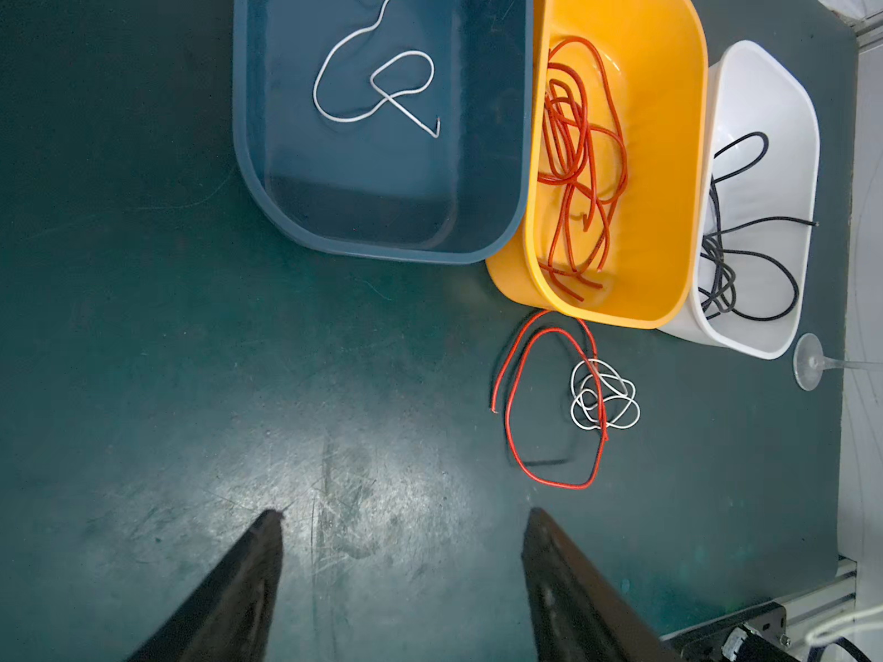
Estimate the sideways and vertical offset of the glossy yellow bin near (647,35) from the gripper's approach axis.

Right 0.200 m; up 0.147 m.

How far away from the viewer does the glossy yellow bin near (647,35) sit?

0.303 m.

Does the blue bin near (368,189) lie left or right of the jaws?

Left.

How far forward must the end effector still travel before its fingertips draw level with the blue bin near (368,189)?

0.199 m.

